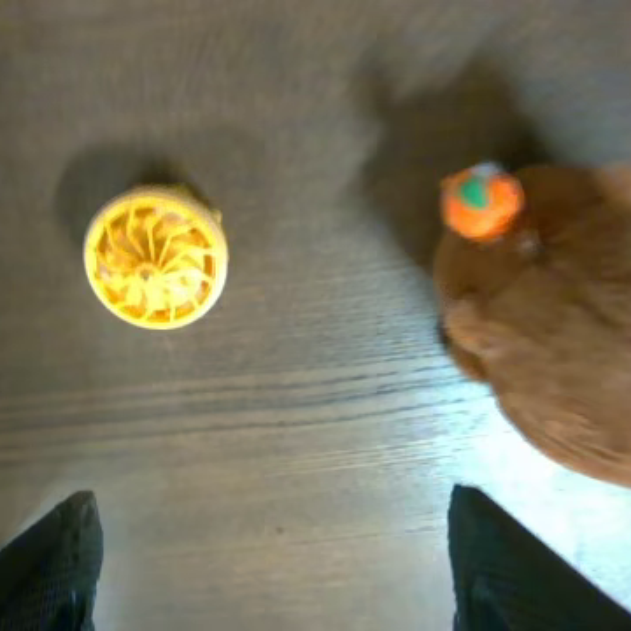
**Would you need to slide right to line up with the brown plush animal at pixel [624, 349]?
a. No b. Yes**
b

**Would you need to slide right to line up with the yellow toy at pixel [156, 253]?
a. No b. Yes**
a

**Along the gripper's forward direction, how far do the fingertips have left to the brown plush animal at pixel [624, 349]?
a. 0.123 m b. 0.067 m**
b

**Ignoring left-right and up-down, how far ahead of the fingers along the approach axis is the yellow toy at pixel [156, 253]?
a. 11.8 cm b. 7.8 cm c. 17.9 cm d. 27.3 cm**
a

